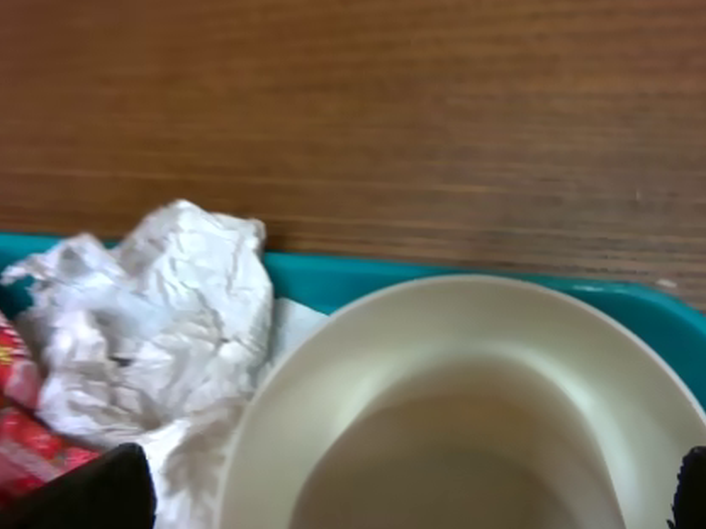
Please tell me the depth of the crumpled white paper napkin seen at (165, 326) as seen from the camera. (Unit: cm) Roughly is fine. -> The camera is 17 cm from the crumpled white paper napkin seen at (165, 326).
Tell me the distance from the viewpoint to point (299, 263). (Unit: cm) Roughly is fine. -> Somewhere near 18 cm.
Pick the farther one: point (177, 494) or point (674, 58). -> Looks like point (674, 58).
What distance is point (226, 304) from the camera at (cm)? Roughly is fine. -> It's roughly 16 cm from the lens.
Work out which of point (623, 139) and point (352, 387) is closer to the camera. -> Closer: point (352, 387)
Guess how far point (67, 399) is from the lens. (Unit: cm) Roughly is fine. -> Maybe 16 cm.
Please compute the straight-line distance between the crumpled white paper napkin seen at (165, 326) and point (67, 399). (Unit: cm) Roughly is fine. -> It's about 3 cm.
